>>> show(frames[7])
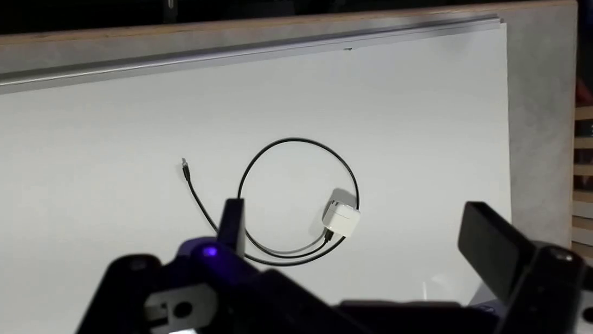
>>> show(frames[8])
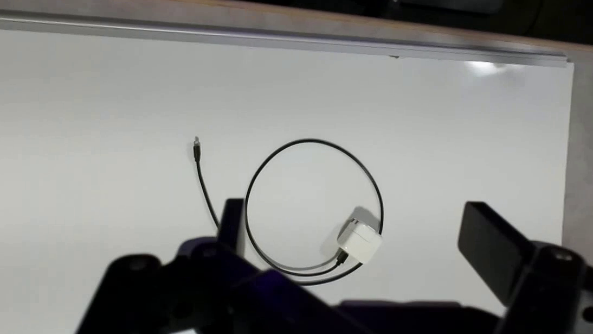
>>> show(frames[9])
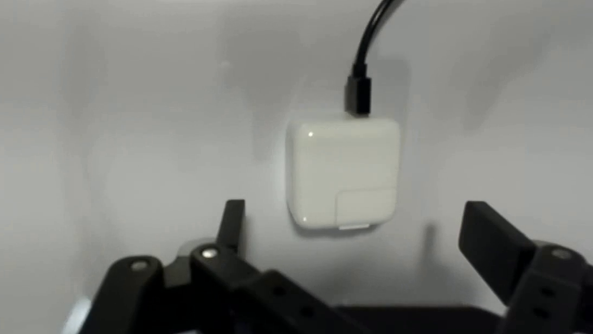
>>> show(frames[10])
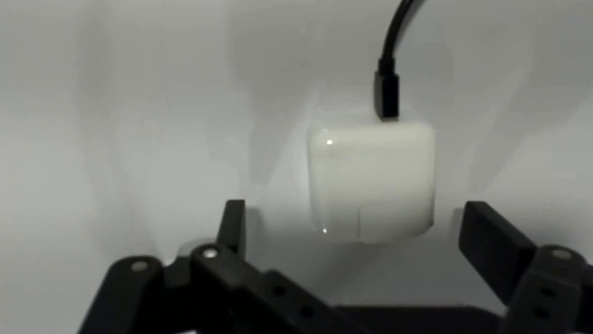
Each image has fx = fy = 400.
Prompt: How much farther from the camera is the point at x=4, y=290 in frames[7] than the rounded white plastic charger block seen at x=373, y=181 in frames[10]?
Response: 351 mm

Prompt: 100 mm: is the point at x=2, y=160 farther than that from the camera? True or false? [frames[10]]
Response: True

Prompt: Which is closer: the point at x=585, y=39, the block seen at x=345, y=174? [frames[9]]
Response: The block seen at x=345, y=174

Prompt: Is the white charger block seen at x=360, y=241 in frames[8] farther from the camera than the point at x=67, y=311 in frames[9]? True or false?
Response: True

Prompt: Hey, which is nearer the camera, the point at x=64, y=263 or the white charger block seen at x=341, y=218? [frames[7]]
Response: The point at x=64, y=263

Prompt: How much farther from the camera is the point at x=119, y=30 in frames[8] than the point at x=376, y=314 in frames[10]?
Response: 374 mm

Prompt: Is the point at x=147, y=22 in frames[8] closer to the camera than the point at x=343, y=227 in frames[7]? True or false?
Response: True

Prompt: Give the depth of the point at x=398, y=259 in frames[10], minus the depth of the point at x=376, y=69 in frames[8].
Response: -353 mm

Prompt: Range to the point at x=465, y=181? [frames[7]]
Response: ~704 mm

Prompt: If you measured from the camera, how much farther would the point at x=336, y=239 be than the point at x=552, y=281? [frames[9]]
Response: ~108 mm

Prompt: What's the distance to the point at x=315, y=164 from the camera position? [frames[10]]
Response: ~148 mm

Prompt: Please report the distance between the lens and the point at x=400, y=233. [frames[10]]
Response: ~154 mm

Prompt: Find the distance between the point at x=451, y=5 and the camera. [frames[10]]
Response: ~152 mm

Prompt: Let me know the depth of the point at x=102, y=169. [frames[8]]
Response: ~475 mm

